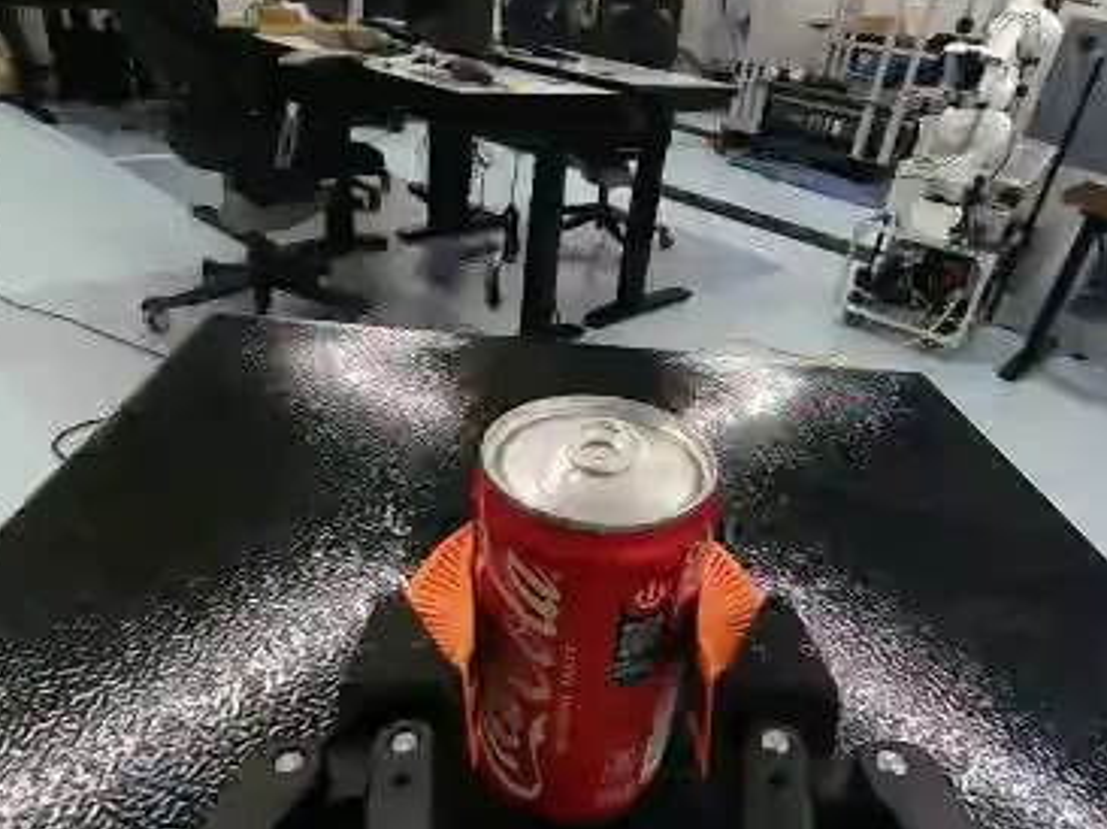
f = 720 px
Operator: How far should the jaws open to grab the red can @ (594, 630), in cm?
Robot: My estimate is 4.8cm.
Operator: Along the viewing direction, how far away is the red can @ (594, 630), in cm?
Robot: Around 15.6cm.
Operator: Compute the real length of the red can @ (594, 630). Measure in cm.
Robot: 10.9cm, roughly.
